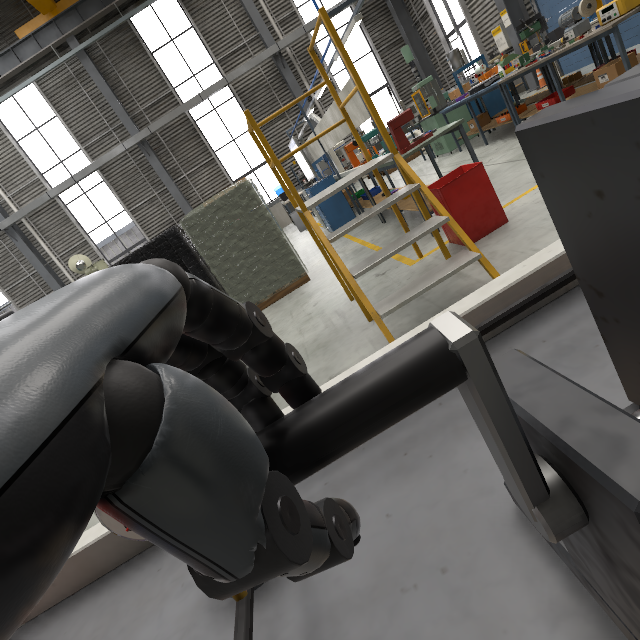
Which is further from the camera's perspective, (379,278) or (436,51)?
(436,51)

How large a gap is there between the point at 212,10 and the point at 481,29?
8.796 metres

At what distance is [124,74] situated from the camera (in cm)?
1514.3

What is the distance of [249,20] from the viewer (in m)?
15.173

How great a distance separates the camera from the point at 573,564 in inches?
12.09

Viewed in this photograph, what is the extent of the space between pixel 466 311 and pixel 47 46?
1823.1 cm

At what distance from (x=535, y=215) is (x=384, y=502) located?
358.3 cm

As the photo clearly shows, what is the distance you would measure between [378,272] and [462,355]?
448.0 centimetres

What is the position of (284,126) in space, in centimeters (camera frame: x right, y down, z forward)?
(-128.2, -699.0, 1615.9)

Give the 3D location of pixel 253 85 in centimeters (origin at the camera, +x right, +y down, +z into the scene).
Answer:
(-233.1, -822.0, 1568.1)

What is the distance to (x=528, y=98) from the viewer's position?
799.2 centimetres

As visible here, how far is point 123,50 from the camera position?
1495.7 cm

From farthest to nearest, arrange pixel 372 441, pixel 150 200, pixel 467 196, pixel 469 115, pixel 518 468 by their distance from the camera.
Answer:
pixel 150 200, pixel 469 115, pixel 467 196, pixel 372 441, pixel 518 468

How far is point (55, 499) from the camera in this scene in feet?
0.198

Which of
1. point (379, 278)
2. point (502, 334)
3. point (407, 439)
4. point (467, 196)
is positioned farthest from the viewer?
point (379, 278)

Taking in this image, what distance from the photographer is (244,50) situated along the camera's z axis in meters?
15.364

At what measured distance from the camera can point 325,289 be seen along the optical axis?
16.973ft

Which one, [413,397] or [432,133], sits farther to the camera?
[432,133]

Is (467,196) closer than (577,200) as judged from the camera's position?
No

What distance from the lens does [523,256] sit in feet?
9.796

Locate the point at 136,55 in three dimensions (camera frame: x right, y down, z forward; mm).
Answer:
(-6162, -8882, 15023)

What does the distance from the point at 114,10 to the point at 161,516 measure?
1896.0cm

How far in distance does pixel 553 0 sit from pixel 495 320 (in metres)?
11.864
